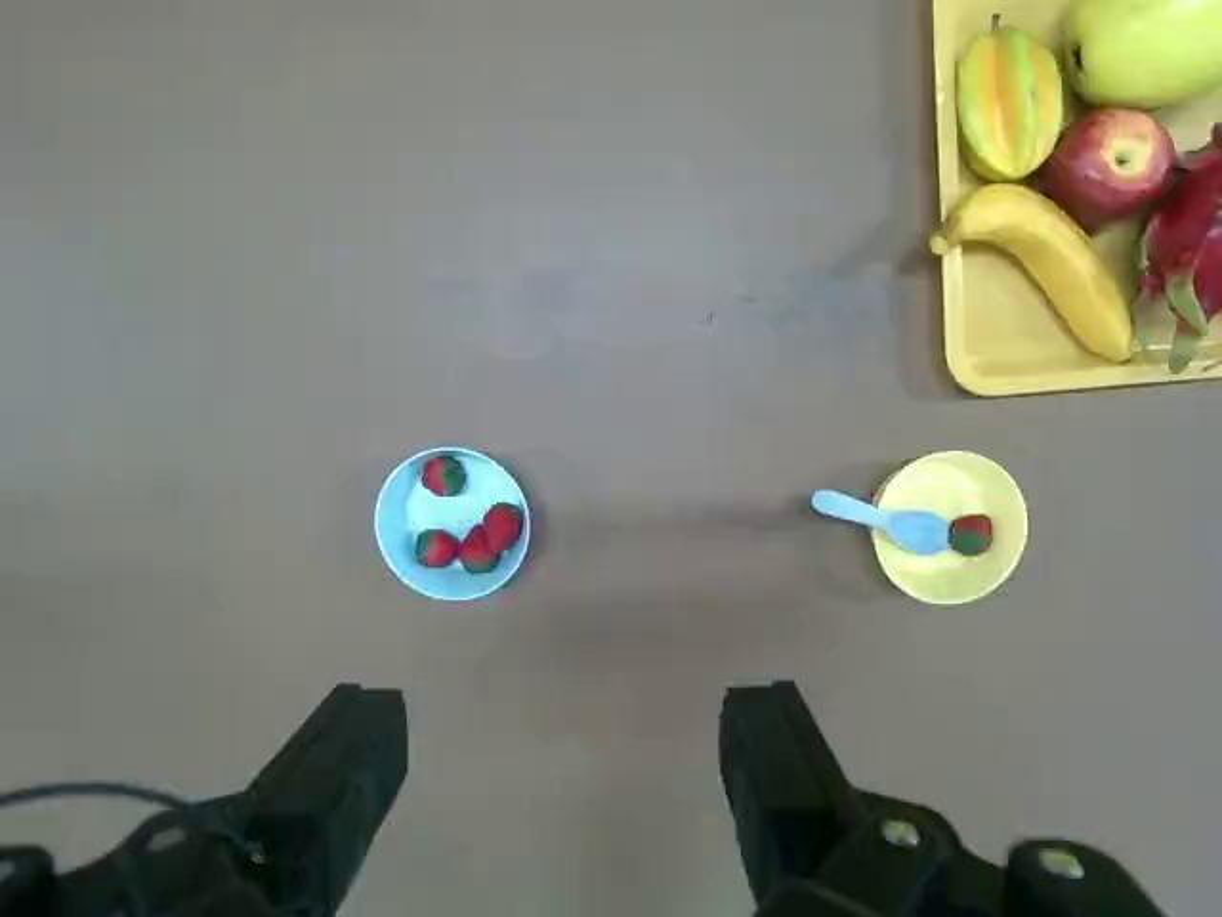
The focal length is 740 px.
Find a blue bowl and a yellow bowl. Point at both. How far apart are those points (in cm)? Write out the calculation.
Blue bowl: at (409, 507), depth ≈ 59.3 cm
Yellow bowl: at (957, 486), depth ≈ 58.1 cm
Offset across the image ≈ 43.6 cm
Depth offset = 59.3 - 58.1 = 1.2 cm
Distance = sqrt(offset across the image^2 + depth offset^2) = sqrt(43.6^2 + 1.2^2) = 43.6 cm
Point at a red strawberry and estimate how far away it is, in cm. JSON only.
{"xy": [503, 520], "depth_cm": 57.8}
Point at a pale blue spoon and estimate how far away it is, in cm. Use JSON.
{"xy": [923, 533], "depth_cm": 57.4}
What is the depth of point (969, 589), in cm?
57.0
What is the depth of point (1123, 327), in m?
0.546
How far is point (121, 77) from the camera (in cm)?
57.3
